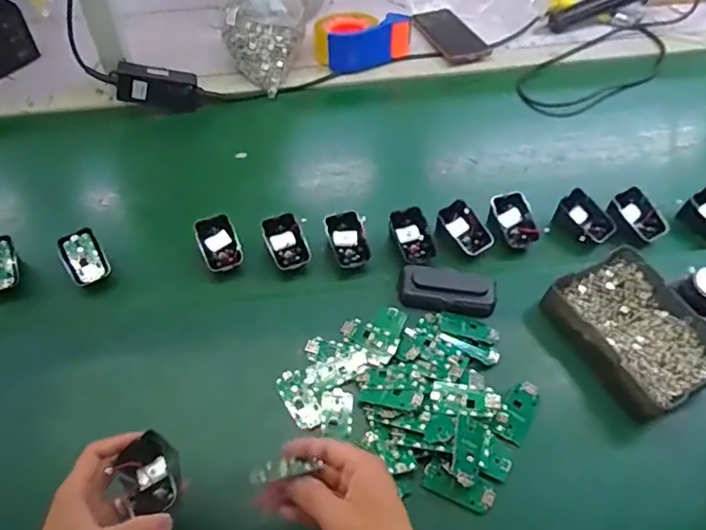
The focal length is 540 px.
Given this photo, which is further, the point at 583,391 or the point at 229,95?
the point at 229,95

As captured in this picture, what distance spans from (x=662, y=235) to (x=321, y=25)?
0.584 meters

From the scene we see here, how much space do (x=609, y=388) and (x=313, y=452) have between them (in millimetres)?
328

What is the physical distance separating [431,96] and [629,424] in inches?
21.84

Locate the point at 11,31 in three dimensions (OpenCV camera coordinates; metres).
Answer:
(-0.550, -0.376, 0.834)

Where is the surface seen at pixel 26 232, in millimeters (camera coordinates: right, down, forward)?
(-495, -50, 784)

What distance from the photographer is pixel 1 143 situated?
2.475 feet

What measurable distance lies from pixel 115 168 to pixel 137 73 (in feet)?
0.490

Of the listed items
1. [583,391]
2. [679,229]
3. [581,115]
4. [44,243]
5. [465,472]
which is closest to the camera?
[465,472]

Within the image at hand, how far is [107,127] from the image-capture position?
0.787m

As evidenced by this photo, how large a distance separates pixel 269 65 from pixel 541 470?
0.675 meters

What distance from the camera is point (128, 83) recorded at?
759mm

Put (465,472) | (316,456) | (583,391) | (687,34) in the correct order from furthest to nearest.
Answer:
(687,34)
(583,391)
(465,472)
(316,456)

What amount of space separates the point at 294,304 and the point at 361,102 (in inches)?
16.06

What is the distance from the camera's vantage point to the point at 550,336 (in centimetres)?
61.7

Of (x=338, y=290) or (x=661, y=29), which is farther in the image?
(x=661, y=29)

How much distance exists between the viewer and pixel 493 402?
0.545 metres

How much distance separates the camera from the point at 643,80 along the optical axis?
0.903 metres

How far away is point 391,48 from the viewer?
2.919 feet

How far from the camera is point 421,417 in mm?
532

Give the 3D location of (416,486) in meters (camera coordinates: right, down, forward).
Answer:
(0.058, 0.208, 0.515)

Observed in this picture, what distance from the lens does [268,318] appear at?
24.72 inches
